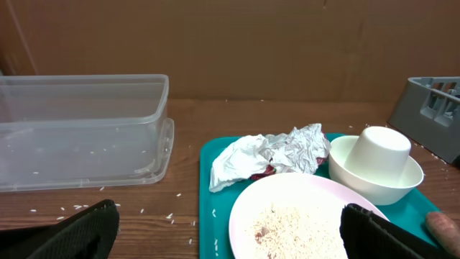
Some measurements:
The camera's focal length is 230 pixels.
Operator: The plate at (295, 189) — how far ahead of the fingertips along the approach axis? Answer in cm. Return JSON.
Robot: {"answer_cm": 17.9}
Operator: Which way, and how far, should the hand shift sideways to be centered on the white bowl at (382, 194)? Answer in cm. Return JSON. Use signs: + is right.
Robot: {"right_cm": 18.9}
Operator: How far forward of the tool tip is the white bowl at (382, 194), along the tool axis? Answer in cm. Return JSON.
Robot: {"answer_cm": 15.3}
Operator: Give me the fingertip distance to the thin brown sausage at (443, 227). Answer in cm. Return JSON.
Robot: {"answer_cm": 30.4}
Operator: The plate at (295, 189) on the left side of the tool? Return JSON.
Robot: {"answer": false}
